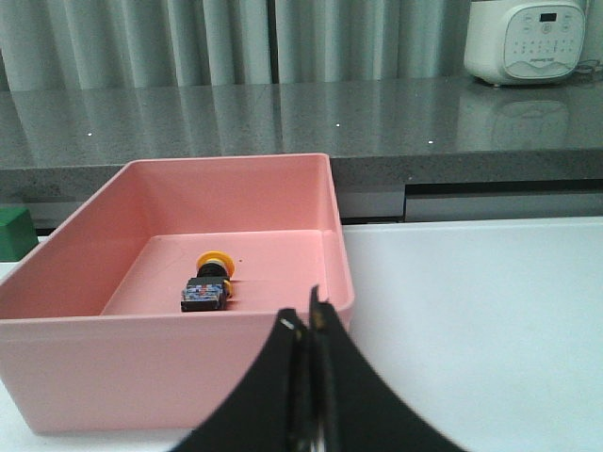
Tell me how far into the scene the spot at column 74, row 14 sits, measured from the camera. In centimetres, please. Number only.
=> 108.8
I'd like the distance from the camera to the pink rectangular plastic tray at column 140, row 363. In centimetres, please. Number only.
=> 29.2
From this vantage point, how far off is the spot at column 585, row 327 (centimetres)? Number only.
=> 40.6
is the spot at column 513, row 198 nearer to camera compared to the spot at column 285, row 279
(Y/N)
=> N
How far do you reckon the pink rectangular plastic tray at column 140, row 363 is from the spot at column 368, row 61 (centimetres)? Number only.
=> 101.4
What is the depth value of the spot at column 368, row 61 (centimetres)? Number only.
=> 114.9
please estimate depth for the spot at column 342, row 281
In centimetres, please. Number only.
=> 32.1
